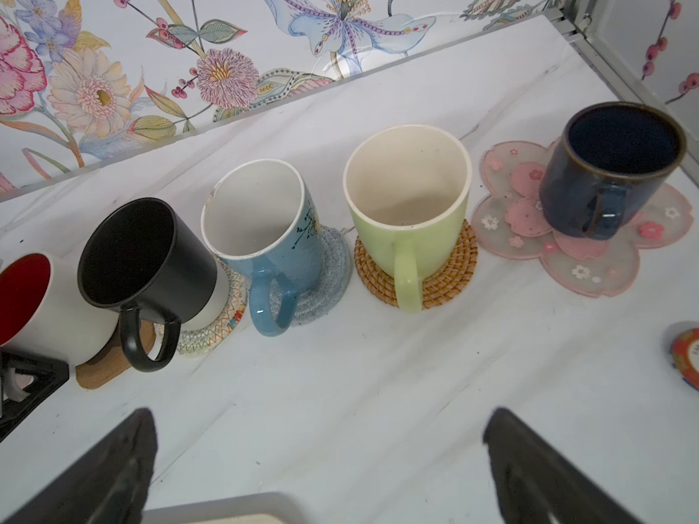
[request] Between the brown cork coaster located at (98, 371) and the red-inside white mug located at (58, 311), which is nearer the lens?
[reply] It's the red-inside white mug.
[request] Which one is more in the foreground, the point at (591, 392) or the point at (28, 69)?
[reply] The closer one is the point at (591, 392).
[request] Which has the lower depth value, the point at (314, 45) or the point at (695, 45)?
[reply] The point at (695, 45), by the look of it.
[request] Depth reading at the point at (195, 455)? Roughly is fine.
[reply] Approximately 28 cm.
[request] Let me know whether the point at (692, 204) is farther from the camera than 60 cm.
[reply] No
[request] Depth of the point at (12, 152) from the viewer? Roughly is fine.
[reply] Roughly 48 cm.
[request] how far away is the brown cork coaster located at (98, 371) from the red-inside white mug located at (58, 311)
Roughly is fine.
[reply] It's about 8 cm.
